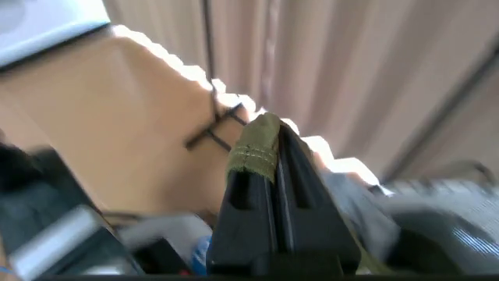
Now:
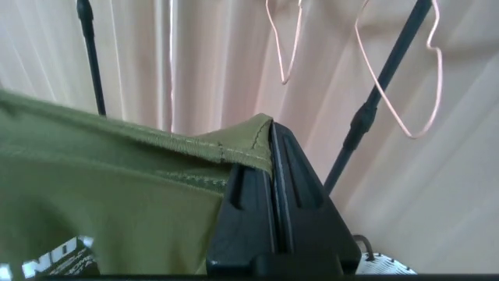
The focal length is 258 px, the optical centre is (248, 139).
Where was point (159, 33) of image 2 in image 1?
out of view
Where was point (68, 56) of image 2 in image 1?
out of view
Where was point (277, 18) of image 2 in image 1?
out of view
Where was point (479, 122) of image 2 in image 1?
out of view
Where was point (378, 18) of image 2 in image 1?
out of view
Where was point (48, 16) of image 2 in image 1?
out of view
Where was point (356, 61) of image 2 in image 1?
out of view
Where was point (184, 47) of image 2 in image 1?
out of view
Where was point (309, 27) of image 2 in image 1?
out of view
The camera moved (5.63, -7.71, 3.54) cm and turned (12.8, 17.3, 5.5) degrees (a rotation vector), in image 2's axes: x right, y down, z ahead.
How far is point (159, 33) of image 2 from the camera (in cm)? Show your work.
In image 1: out of view, so can't triangulate
Depth by eye ≈ 71.8 cm
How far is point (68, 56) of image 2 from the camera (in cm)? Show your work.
In image 1: out of view, so can't triangulate
Depth by eye ≈ 86.3 cm
